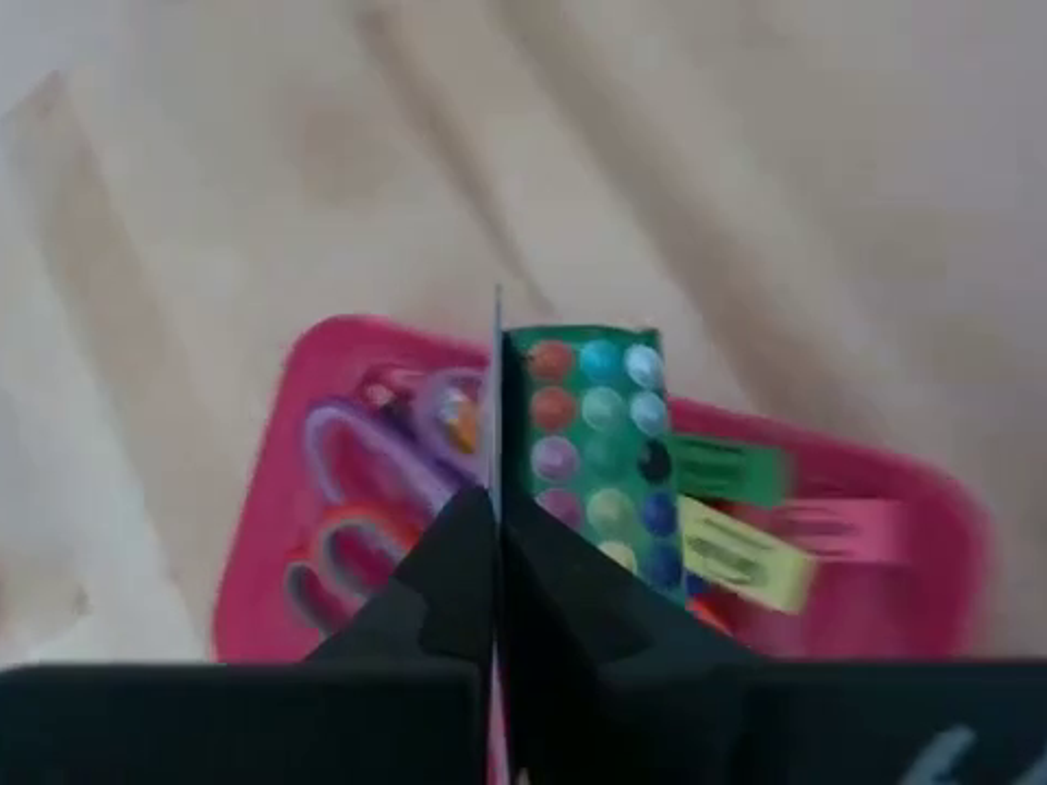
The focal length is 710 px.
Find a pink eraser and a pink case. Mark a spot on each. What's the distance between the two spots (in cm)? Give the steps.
Pink eraser: pixel (847, 530), depth ≈ 21.4 cm
Pink case: pixel (882, 611), depth ≈ 21.4 cm
Offset across the image ≈ 2.7 cm
Depth offset = 21.4 - 21.4 = 0.0 cm
Distance = √(offset across the image² + depth offset²) = √(2.7² + 0.0²) = 2.7 cm
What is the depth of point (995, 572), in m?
0.209
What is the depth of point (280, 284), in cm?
29.9
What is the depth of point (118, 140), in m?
0.336
